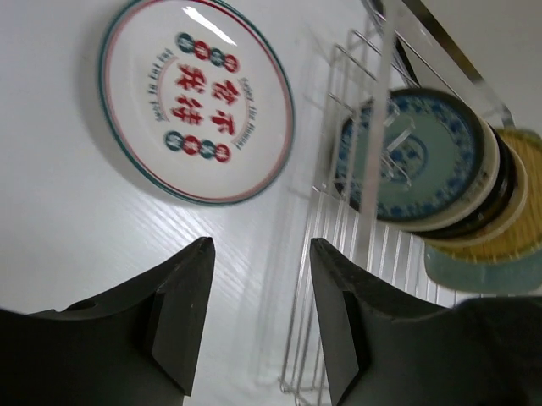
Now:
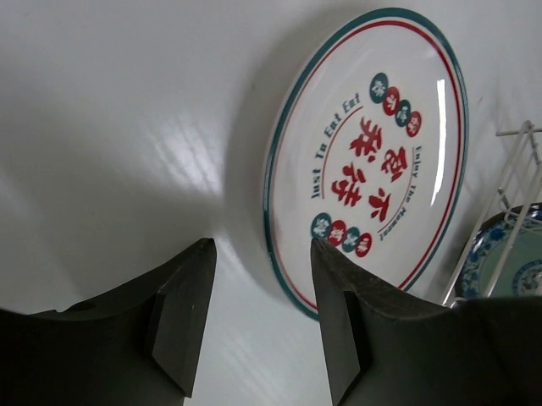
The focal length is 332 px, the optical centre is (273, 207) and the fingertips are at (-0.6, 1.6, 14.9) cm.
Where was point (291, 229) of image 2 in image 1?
[143, 142]
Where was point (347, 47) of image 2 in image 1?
[141, 19]
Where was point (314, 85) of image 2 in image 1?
[124, 45]
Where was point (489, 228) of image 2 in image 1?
[344, 130]
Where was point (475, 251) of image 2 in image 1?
[341, 150]
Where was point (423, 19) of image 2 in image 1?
out of view
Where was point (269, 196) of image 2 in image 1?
[113, 121]
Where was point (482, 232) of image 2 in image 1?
[342, 135]
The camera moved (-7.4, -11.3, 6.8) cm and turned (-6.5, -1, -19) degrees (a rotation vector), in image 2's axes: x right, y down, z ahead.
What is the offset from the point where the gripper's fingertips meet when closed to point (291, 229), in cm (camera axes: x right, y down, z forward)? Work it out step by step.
Match in image 1: (143, 142)
Lens distortion: small
With the camera's turn undone = (143, 142) rotated by (6.5, 1, 19) degrees = (180, 63)
Shift in y = 63 - 229 = -166 px
Pixels from centre = 63 - 207 = -144 px
Depth = (focal length * move down - pixels from centre * move ahead) / shift = (332 * (-11.3) - (-144) * 6.8) / (-166) = (-3751.6 - (-979.2)) / (-166) = -2772.4 / (-166) = 16.7 cm
Right of the camera = (x - centre x) * depth / focal length = (291 - 273) * 16.7 / 332 = 0.9 cm
Down from the camera = (y - centre y) * depth / focal length = (229 - 207) * 16.7 / 332 = 1.1 cm
Offset = (right, down, depth) - fingertips = (0.9, 1.1, 16.7) - (-0.6, 1.6, 14.9) = (1.5, -0.5, 1.8) cm
Between the fingers? maybe
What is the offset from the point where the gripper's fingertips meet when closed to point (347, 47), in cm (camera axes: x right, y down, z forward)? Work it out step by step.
Match in image 1: (141, 19)
Lens distortion: small
With the camera's turn undone = (141, 19) rotated by (6.5, 1, 19) degrees = (217, -68)
Shift in x = 217 - 347 = -130 px
Pixels from centre = 217 - 273 = -56 px
Depth = (focal length * move right - pixels from centre * move ahead) / shift = (332 * (-7.4) - (-56) * 6.8) / (-130) = (-2456.8 - (-380.8)) / (-130) = -2076 / (-130) = 16.0 cm
Right of the camera = (x - centre x) * depth / focal length = (347 - 273) * 16.0 / 332 = 3.6 cm
Down from the camera = (y - centre y) * depth / focal length = (47 - 207) * 16.0 / 332 = -7.7 cm
Offset = (right, down, depth) - fingertips = (3.6, -7.7, 16.0) - (-0.6, 1.6, 14.9) = (4.2, -9.3, 1.1) cm
Between the fingers? no
